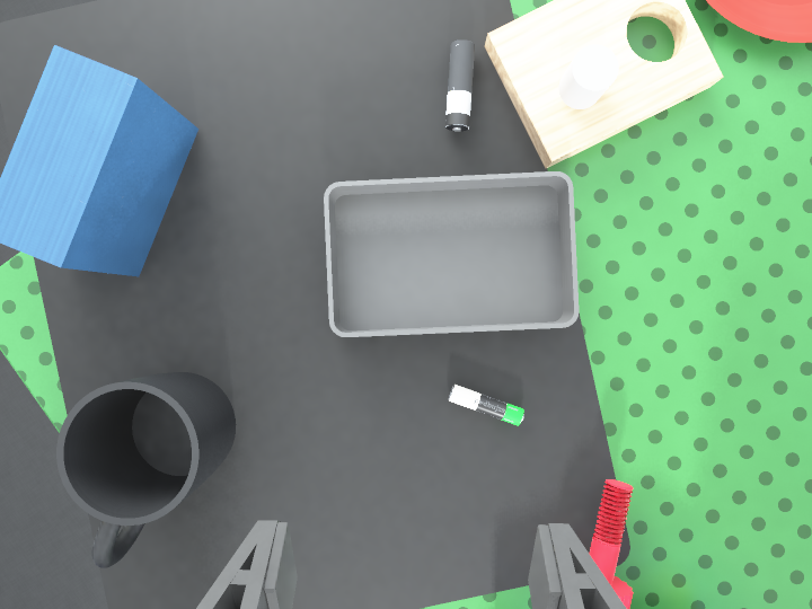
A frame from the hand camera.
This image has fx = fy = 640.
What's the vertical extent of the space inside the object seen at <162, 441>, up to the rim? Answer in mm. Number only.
71
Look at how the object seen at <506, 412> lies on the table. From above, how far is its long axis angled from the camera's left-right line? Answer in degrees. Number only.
20
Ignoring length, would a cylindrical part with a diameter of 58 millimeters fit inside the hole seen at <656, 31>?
no
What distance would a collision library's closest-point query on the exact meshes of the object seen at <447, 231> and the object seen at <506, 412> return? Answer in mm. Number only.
32
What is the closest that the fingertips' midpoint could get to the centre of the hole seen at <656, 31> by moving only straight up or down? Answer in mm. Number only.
249
